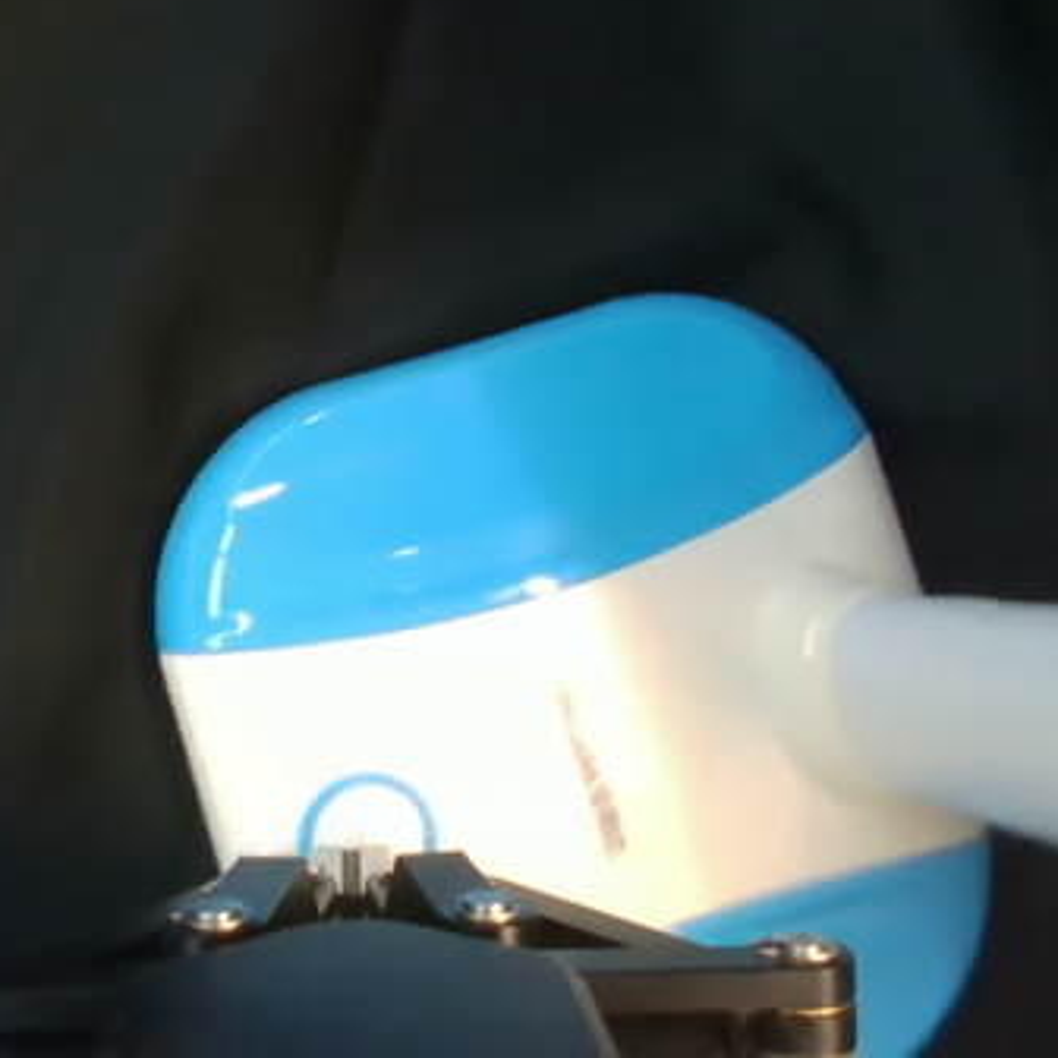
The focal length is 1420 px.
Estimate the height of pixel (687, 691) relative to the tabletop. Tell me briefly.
Its height is 0.028 m.
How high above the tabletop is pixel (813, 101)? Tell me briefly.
Its height is 0.000 m.
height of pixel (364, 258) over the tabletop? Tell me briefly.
Its height is 0.000 m.
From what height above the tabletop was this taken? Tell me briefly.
It's 0.291 m up.
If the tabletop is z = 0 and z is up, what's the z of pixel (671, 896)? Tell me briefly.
It's 0.028 m up.
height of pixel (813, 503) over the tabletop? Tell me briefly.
It's 0.022 m up.
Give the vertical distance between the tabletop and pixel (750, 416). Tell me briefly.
Its height is 0.019 m.
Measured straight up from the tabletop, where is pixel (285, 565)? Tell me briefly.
It's 0.017 m up.
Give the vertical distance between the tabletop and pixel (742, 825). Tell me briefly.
It's 0.028 m up.
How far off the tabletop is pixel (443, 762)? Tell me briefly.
Its height is 0.026 m.
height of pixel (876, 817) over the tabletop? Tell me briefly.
It's 0.025 m up.
